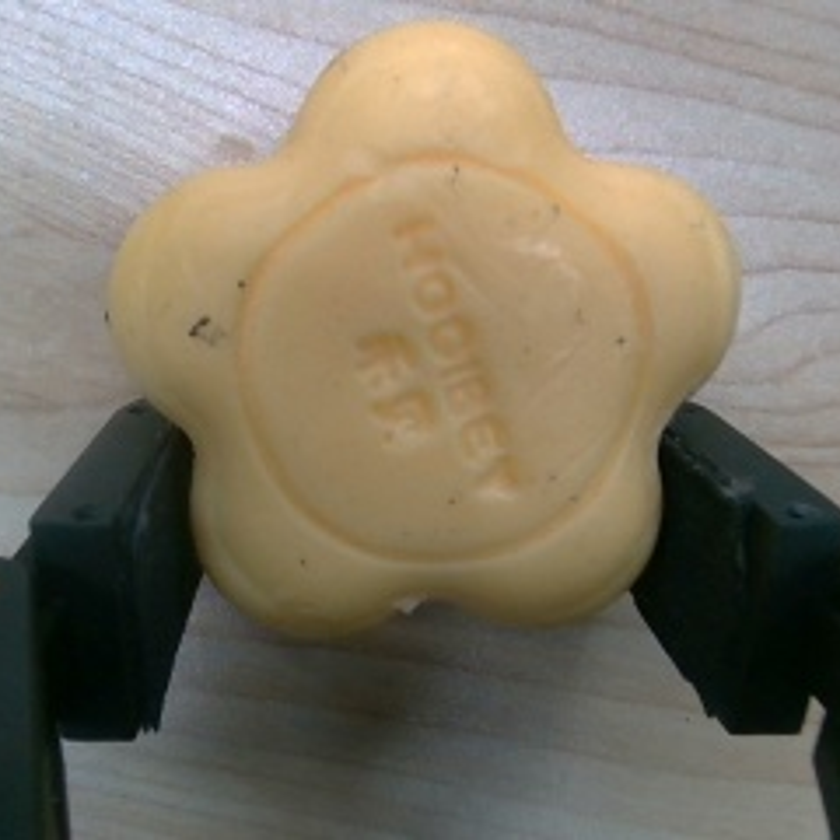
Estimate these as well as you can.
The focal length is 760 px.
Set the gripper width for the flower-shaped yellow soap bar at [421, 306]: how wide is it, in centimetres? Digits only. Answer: 5.5
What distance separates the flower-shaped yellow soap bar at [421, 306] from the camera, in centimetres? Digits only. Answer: 6.2
